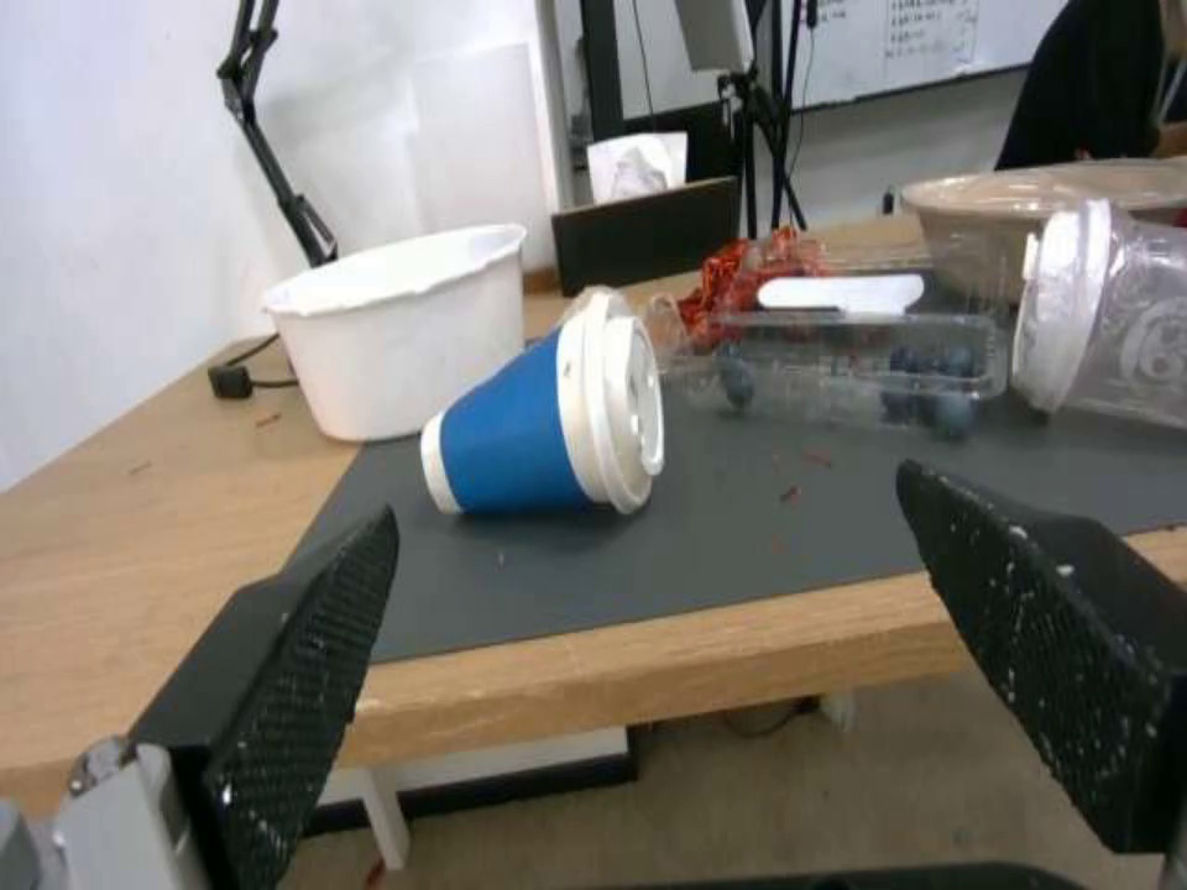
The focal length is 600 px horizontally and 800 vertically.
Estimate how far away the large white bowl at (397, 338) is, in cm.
45.7
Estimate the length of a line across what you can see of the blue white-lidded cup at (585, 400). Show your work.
Actual span: about 11.0 cm
Opposite edges: (459, 400), (661, 401)
Span in pixels = sqrt((661 - 459)^2 + (401 - 400)^2) = 202 px
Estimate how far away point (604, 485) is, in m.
0.292
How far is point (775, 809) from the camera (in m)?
1.128
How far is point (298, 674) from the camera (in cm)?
9.3
